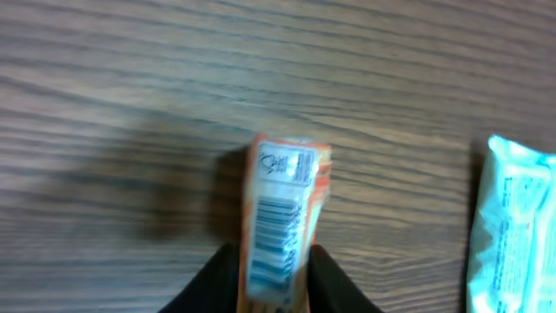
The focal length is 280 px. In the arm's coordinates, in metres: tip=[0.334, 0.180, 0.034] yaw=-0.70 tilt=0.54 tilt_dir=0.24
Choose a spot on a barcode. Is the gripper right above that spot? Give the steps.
Barcode: at (276, 225)
Going straight down, the gripper lands at: (274, 258)
Offset right in the picture: about -0.006 m
Offset up in the picture: about 0.016 m
Picture right, in the arm's axes = (cos(yaw), sin(yaw)) = (cos(-0.70), sin(-0.70)) = (0.765, -0.644)
Picture up, in the arm's axes = (-sin(yaw), cos(yaw)) = (0.644, 0.765)
Move = offset right * picture right + offset up * picture up = -0.006 * (0.765, -0.644) + 0.016 * (0.644, 0.765) = (0.006, 0.016) m
Target = tip + move = (0.334, 0.180) + (0.006, 0.016) = (0.340, 0.196) m
Distance to move = sqrt(0.006^2 + 0.016^2) = 0.017 m
Lined up (within 0.02 m)? 0.017 < 0.02, so yes
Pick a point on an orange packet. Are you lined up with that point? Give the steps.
Orange packet: at (287, 187)
Going straight down, the gripper lands at: (274, 258)
Offset right in the picture: about -0.003 m
Offset up in the picture: about 0.026 m
Picture right, in the arm's axes = (cos(yaw), sin(yaw)) = (cos(-0.70), sin(-0.70)) = (0.765, -0.644)
Picture up, in the arm's axes = (-sin(yaw), cos(yaw)) = (0.644, 0.765)
Move = offset right * picture right + offset up * picture up = -0.003 * (0.765, -0.644) + 0.026 * (0.644, 0.765) = (0.014, 0.022) m
Target = tip + move = (0.334, 0.180) + (0.014, 0.022) = (0.348, 0.202) m
Distance to move = sqrt(0.014^2 + 0.022^2) = 0.026 m
Lined up (within 0.02 m)? 0.026 >= 0.02, so no
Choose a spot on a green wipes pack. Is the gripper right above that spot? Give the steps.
Green wipes pack: at (512, 251)
Going straight down, the gripper lands at: (274, 258)
Offset right in the picture: about 0.151 m
Offset up in the picture: about -0.019 m (as if seen from straight overhead; perspective puts the point's pixel above the landing spot)
Picture right, in the arm's axes = (cos(yaw), sin(yaw)) = (cos(-0.70), sin(-0.70)) = (0.765, -0.644)
Picture up, in the arm's axes = (-sin(yaw), cos(yaw)) = (0.644, 0.765)
Move = offset right * picture right + offset up * picture up = 0.151 * (0.765, -0.644) + (-0.019) * (0.644, 0.765) = (0.103, -0.112) m
Target = tip + move = (0.334, 0.180) + (0.103, -0.112) = (0.437, 0.068) m
Distance to move = sqrt(0.103^2 + (-0.112)^2) = 0.152 m
Lined up (within 0.02 m)? 0.152 >= 0.02, so no
